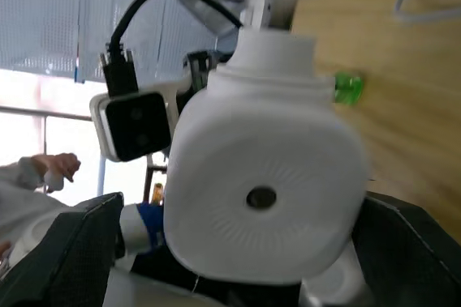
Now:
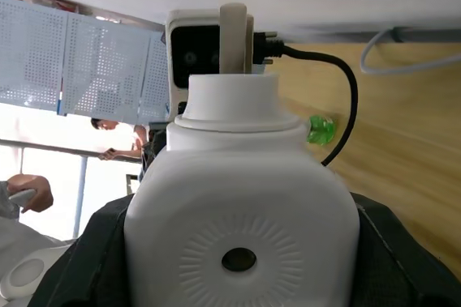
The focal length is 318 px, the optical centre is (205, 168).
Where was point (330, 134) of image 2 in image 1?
[357, 93]
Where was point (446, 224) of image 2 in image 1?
out of view
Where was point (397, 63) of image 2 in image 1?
[436, 8]
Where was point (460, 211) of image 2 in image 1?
out of view
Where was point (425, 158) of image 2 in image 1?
out of view
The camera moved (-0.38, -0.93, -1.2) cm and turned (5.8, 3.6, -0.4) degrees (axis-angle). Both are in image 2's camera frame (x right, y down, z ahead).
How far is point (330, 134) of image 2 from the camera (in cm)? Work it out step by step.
Match in image 1: (357, 93)
Lens distortion: small
Without the rotation = (357, 93) rotated by (-5.8, -3.6, 0.4) degrees = (331, 129)
Shift in y = 129 - 134 = -5 px, too small to triangulate
Depth ≈ 48.1 cm
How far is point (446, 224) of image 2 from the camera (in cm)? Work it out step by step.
Match in image 1: out of view, so can't triangulate
Depth ≈ 31.7 cm
